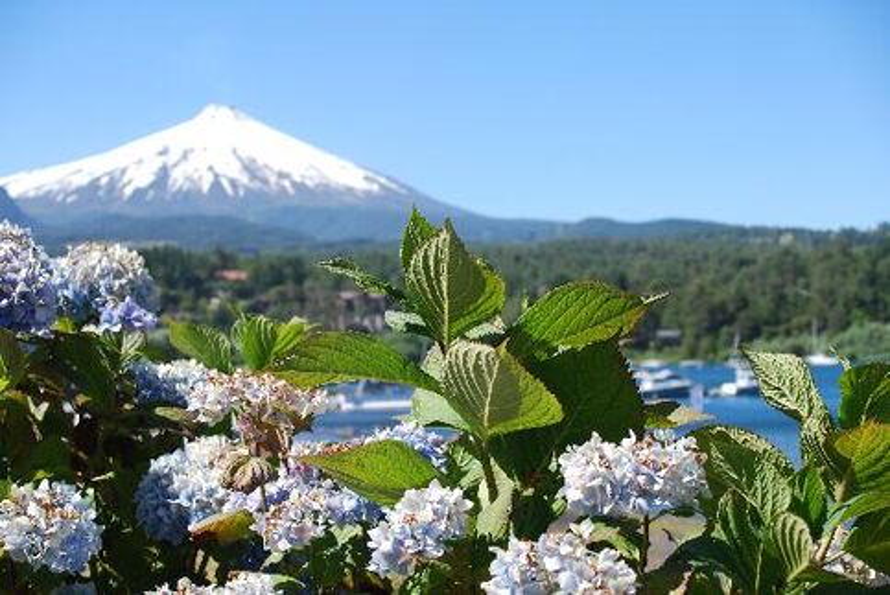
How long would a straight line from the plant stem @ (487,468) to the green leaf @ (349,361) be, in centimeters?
15 cm
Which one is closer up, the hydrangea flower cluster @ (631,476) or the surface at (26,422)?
the hydrangea flower cluster @ (631,476)
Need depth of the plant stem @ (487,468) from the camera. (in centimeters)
161 cm
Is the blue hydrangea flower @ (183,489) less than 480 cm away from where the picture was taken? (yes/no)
yes
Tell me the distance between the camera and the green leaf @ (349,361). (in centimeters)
160 cm
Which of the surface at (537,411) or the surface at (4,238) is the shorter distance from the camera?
the surface at (537,411)
